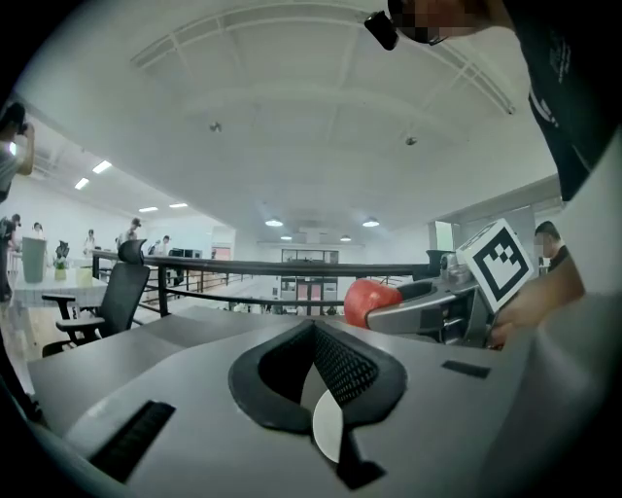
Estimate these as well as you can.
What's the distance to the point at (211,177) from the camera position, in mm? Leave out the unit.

2838

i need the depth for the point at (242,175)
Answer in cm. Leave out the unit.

367.1

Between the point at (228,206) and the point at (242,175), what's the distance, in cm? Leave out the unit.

98.4

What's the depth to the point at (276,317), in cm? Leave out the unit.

69.9

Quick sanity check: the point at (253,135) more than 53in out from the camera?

Yes

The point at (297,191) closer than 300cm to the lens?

No

